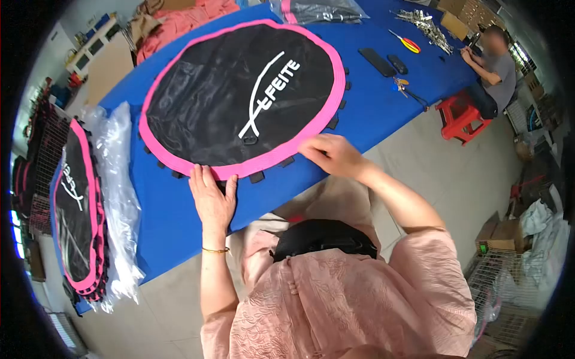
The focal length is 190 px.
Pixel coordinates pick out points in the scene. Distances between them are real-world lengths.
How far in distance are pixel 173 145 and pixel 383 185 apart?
0.555m

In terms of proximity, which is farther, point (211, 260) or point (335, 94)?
point (335, 94)

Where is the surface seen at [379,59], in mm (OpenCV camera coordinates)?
(333, -466, 556)

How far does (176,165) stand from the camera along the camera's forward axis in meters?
0.431

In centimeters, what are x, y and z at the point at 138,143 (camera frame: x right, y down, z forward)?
(-52.0, -11.5, 44.6)

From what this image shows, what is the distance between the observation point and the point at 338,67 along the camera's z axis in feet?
1.728

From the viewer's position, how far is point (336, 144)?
35.7 centimetres

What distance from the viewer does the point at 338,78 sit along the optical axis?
0.513m

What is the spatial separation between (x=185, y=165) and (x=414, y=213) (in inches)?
21.84

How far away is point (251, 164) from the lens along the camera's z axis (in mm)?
432

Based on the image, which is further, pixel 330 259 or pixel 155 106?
pixel 155 106

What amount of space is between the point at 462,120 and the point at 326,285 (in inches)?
83.18

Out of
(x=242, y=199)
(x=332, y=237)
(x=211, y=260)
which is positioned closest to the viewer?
(x=211, y=260)

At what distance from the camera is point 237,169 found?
1.412ft

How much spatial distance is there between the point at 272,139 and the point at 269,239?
0.946ft

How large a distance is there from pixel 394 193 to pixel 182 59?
883 mm

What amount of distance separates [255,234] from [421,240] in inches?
17.59

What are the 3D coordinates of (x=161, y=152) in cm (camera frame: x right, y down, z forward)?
(-39.0, -7.5, 43.7)

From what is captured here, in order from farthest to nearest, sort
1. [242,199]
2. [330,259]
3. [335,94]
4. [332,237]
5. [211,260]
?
[335,94] > [242,199] > [332,237] > [211,260] > [330,259]

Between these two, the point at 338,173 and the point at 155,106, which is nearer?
the point at 338,173

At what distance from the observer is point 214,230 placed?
35.8 centimetres

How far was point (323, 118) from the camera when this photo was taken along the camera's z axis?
471 millimetres

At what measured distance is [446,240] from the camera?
245mm
